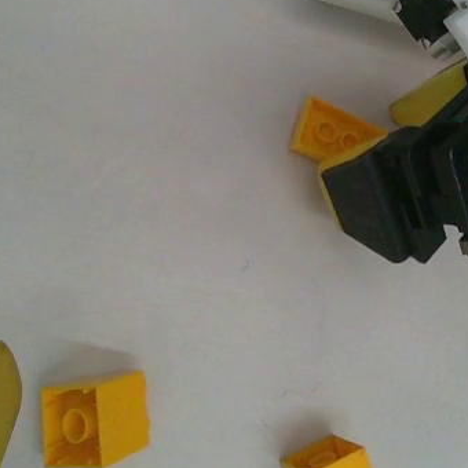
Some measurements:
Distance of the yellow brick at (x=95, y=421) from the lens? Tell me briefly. Looks like 21.9 cm.
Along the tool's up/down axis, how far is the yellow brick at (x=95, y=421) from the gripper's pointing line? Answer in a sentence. Shift 11.7 cm down to line up.
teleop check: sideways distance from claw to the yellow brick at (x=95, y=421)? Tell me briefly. Around 7.7 cm left.
